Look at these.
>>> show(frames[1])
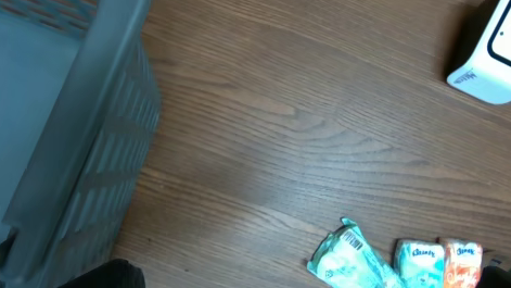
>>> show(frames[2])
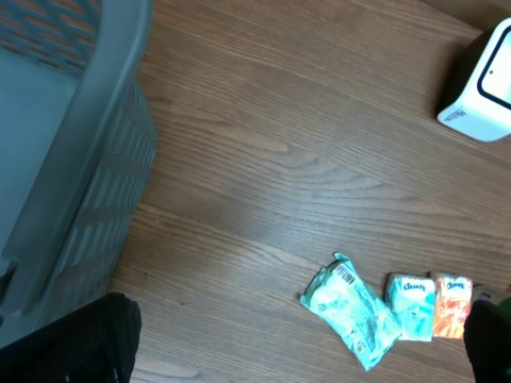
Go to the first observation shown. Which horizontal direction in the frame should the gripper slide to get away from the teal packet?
Left.

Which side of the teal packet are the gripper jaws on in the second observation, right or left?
Left.

